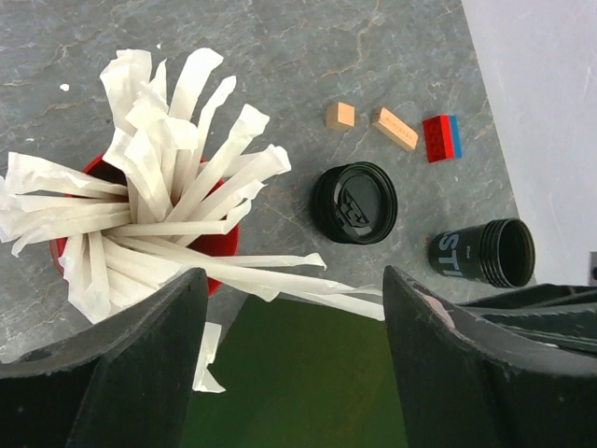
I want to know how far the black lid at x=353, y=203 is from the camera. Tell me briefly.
The depth is 0.451 metres.
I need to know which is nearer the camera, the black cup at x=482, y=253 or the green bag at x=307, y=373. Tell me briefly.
The green bag, by the look of it.
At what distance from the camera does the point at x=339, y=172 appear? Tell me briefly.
I'd estimate 0.443 metres.
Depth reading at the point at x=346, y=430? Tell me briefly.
That's 0.233 metres.
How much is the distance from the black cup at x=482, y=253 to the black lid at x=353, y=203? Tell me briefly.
Best guess: 0.185 metres.
